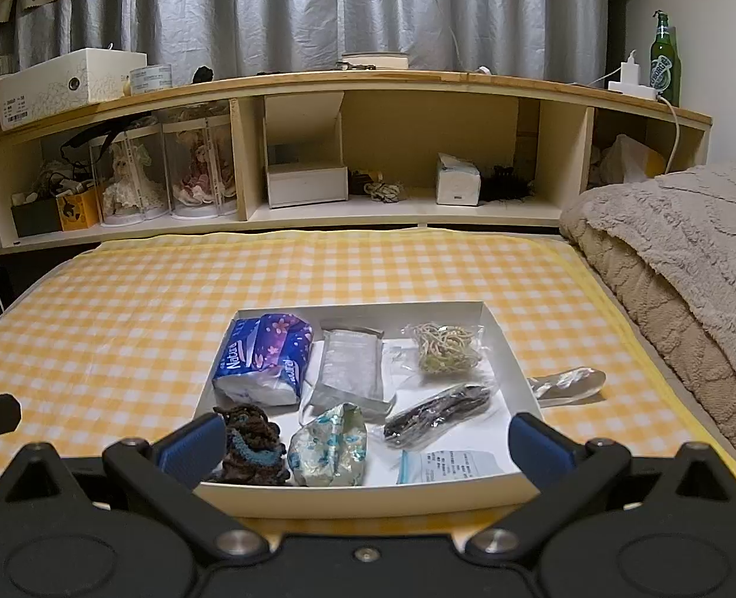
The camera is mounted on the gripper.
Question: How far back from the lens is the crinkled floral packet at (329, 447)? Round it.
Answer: About 34 centimetres.

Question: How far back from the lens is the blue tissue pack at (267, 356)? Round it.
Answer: About 48 centimetres.

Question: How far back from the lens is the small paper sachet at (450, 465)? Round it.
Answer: About 36 centimetres.

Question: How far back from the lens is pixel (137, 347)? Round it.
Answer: About 54 centimetres.

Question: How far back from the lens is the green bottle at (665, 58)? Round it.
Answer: About 78 centimetres.

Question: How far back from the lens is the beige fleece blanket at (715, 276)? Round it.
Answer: About 44 centimetres.

